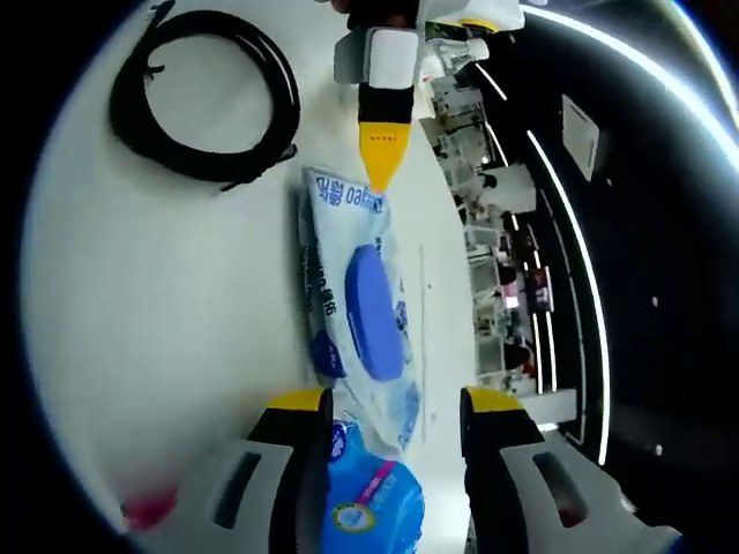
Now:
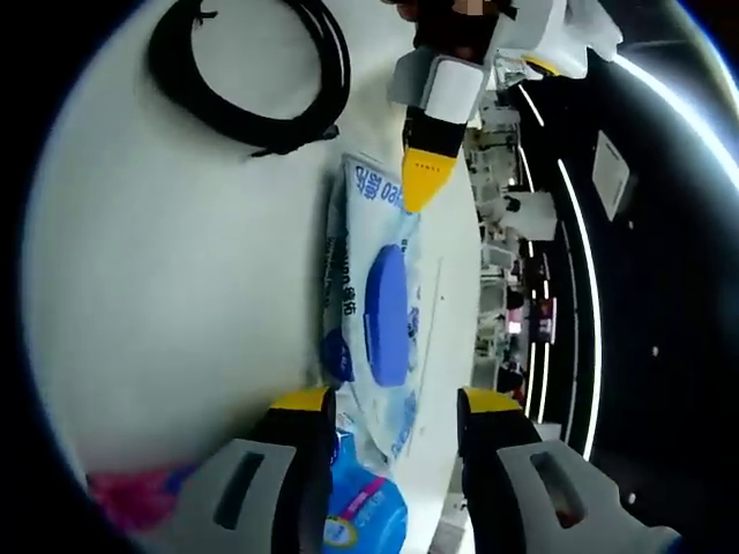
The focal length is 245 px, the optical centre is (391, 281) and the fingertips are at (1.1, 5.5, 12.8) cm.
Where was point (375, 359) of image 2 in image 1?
[365, 355]
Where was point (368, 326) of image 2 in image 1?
[353, 324]
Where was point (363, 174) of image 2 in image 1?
[324, 184]
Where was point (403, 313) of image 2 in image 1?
[389, 308]
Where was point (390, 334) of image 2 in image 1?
[378, 329]
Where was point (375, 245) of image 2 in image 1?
[348, 247]
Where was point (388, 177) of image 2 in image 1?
[350, 182]
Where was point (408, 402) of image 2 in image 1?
[409, 393]
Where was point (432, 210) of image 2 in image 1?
[401, 199]
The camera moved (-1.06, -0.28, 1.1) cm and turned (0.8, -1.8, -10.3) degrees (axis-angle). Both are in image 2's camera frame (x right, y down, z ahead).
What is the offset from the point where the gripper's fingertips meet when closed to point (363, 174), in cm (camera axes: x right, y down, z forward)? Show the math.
Same point in image 1: (324, 184)
Lens distortion: too large to triangulate
Depth ≈ 13.4 cm
Right of the camera ≈ -1.7 cm
Down from the camera ≈ -6.3 cm
Offset = (right, down, depth) - fingertips = (-1.7, -6.3, 13.4) - (1.1, 5.5, 12.8) = (-2.8, -11.8, 0.6) cm
Between the fingers? no
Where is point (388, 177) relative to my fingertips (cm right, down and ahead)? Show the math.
Same point in image 1: (350, 182)
Lens distortion: too large to triangulate
Depth ≈ 16.1 cm
Right of the camera ≈ -0.2 cm
Down from the camera ≈ -7.3 cm
Offset = (right, down, depth) - fingertips = (-0.2, -7.3, 16.1) - (1.1, 5.5, 12.8) = (-1.3, -12.8, 3.3) cm
Between the fingers? no
